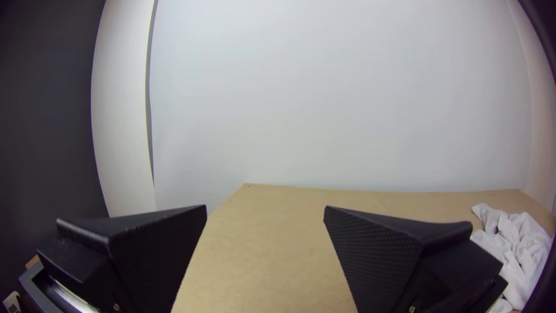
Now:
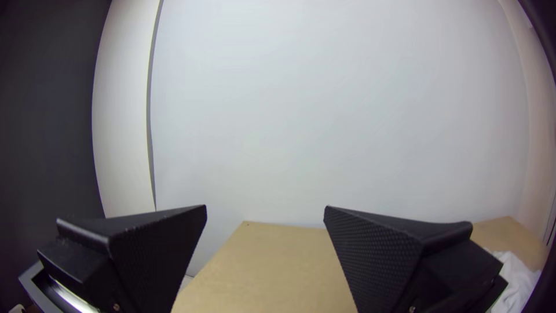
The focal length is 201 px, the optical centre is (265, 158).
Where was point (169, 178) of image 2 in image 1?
[167, 146]
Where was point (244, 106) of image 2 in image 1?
[243, 65]
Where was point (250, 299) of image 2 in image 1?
[249, 256]
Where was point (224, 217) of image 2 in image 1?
[223, 182]
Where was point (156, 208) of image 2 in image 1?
[154, 179]
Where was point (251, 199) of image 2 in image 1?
[251, 160]
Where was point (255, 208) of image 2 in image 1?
[256, 170]
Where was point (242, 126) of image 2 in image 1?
[242, 84]
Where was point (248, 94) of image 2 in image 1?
[247, 53]
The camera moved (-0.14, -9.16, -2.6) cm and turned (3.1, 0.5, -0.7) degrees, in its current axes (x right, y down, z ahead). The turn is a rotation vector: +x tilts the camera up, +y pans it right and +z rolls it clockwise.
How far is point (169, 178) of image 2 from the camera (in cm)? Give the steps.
In image 1: (167, 146)
Lens distortion: too large to triangulate
Depth by eye ≈ 70.5 cm
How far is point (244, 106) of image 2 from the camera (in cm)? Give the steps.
In image 1: (243, 65)
Lens distortion: too large to triangulate
Depth by eye ≈ 59.7 cm
